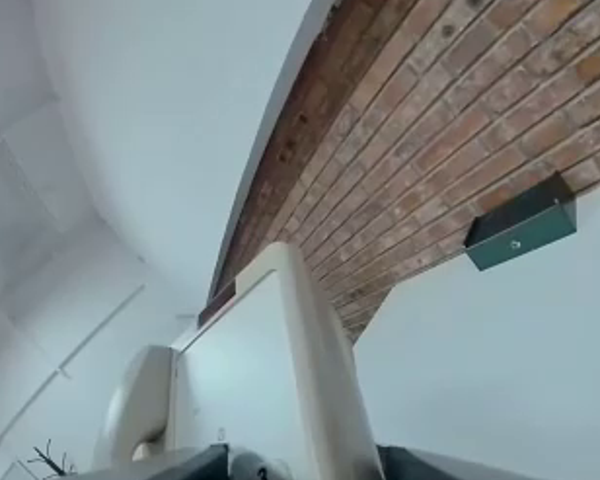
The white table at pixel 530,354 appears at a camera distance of 34.7 centimetres.
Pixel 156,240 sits 227.1 centimetres from the camera.
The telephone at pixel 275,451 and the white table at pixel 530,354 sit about 44.7 centimetres from each other.
